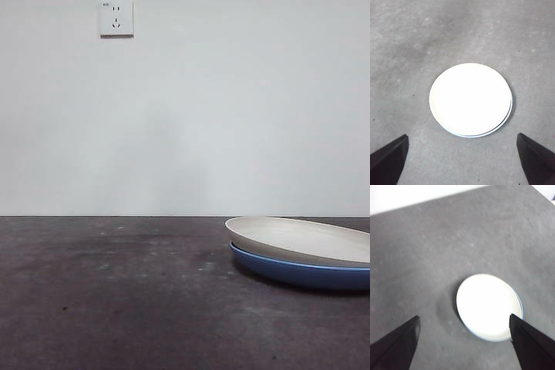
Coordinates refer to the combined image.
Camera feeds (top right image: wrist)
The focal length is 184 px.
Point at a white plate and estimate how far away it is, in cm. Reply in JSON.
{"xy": [469, 99], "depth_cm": 48.8}
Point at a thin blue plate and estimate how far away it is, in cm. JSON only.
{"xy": [508, 114], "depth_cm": 44.5}
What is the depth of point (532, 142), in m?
0.106
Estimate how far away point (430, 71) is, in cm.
56.1
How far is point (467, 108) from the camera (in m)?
0.475
